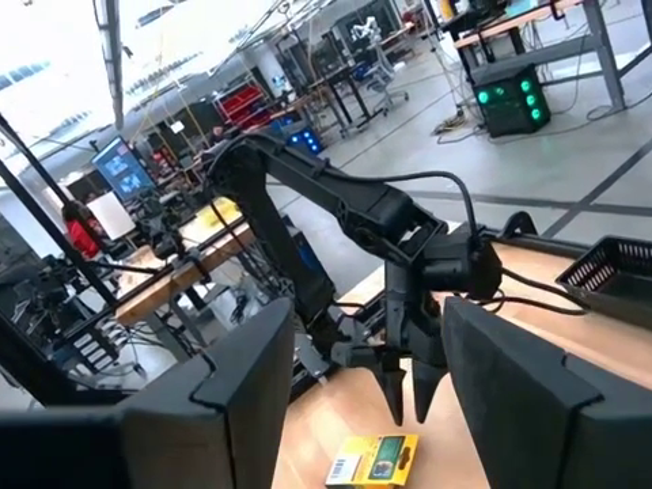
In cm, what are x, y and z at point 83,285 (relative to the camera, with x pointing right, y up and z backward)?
(-122.9, -21.0, -224.6)

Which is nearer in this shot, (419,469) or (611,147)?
(419,469)

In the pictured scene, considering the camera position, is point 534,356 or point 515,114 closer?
point 534,356

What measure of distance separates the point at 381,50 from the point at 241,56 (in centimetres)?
167.5

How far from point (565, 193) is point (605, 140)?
2.162ft

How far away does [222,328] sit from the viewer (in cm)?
303.8

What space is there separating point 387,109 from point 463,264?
5498 millimetres

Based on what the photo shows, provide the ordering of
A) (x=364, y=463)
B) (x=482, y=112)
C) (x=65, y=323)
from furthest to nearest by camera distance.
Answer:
(x=482, y=112), (x=65, y=323), (x=364, y=463)

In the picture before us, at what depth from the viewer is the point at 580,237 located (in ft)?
7.34

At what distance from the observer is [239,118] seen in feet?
17.11

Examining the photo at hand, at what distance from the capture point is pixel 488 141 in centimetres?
403.3

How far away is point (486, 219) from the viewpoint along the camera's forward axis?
287.8 centimetres

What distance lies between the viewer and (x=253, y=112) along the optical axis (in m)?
5.26

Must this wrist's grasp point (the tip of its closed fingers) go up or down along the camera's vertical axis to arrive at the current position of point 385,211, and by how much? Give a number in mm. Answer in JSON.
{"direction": "up", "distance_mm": 55}

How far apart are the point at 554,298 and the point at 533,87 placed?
348.4cm

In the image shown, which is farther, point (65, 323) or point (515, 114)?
point (515, 114)

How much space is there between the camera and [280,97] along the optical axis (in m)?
5.29

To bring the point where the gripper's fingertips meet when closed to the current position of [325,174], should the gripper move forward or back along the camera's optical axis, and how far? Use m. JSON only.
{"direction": "forward", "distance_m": 0.428}

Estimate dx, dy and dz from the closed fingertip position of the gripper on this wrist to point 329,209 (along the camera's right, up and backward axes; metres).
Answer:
(-0.008, 0.059, -0.421)

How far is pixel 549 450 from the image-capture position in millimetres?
63

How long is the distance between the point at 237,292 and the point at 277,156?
2885 mm

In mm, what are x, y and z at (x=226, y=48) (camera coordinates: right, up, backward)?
(-1119, 2206, -4940)

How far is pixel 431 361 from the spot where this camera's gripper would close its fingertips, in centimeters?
42.5

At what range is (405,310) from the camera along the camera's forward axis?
0.51 meters

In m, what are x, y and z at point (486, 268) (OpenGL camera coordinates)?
(0.171, -0.025, -0.465)

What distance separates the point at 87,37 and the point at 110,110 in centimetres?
91.2

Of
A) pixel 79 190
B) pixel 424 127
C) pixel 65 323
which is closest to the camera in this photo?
pixel 65 323
